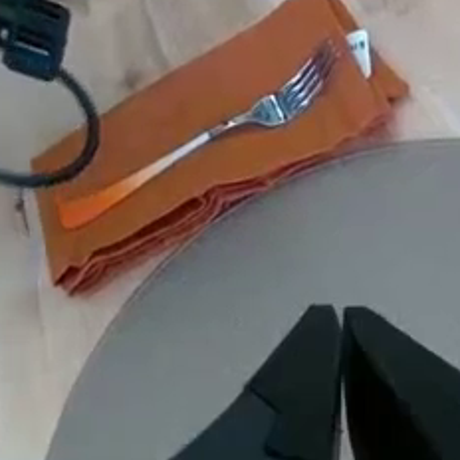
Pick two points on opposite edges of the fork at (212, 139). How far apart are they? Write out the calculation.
Real size ≈ 19.0 cm
Edges: (66, 227), (331, 68)
Size in the image = √((331 - 66)² + (227 - 68)²) = 309 px
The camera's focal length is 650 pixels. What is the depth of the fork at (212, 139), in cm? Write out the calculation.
Depth = focal length · real size / size in the image = 650 · 19.0 / 309 = 40.0 cm
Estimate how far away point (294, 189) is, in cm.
36.6
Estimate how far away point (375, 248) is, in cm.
33.0
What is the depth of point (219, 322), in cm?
34.3
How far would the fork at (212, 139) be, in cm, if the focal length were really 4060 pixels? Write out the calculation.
Depth = focal length · real size / size in the image = 4060 · 19.0 / 309 = 249.6 cm
